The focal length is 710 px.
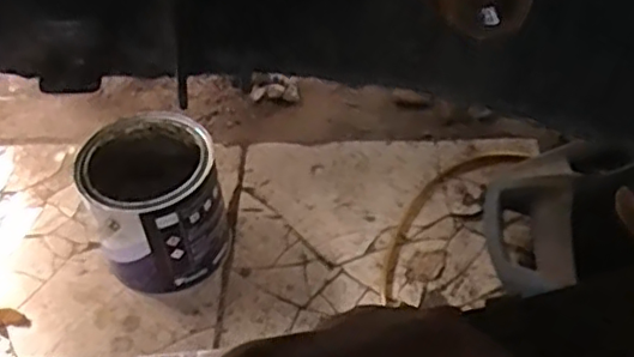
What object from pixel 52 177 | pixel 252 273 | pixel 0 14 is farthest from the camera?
pixel 52 177

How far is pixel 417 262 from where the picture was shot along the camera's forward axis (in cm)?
83.9

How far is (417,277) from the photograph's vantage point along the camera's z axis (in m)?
0.829

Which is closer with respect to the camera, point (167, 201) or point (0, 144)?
point (167, 201)

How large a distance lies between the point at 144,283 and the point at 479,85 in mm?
623

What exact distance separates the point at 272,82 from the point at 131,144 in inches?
11.05

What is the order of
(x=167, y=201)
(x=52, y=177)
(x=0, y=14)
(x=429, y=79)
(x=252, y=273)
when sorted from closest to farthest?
(x=0, y=14) < (x=429, y=79) < (x=167, y=201) < (x=252, y=273) < (x=52, y=177)

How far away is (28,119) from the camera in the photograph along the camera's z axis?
1.003 m

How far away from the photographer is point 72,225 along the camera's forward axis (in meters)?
0.891

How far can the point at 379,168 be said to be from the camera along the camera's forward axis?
91.8 cm

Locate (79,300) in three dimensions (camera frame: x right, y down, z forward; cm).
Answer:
(-27.9, 14.3, 83.6)

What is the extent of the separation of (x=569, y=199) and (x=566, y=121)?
0.535 m

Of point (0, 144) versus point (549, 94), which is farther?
point (0, 144)

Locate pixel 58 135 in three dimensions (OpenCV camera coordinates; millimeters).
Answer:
(-370, -61, 1020)

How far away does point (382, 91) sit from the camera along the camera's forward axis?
1014 millimetres

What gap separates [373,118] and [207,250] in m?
0.310

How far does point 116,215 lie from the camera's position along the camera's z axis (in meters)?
0.727

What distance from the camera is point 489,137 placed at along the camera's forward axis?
0.947m

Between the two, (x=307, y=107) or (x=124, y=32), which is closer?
(x=124, y=32)

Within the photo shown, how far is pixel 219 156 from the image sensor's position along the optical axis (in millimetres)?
954

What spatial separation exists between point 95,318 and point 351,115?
0.423 m

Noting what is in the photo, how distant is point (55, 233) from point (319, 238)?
332mm

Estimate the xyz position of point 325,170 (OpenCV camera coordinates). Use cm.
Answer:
(1.1, -1.0, 92.5)
